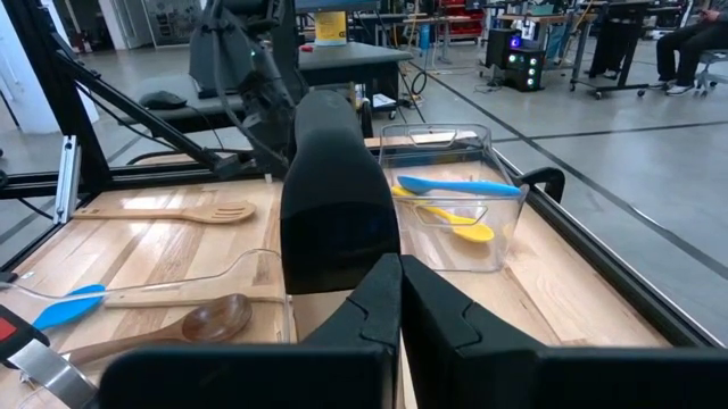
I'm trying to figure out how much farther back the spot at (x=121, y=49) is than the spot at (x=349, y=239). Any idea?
5.15 m
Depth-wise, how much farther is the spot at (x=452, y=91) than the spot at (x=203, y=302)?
4.34 m
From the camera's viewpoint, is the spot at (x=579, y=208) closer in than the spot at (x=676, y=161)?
Yes
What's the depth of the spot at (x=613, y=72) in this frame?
4.34 m
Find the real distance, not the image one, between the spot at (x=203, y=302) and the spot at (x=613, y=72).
5.30 m
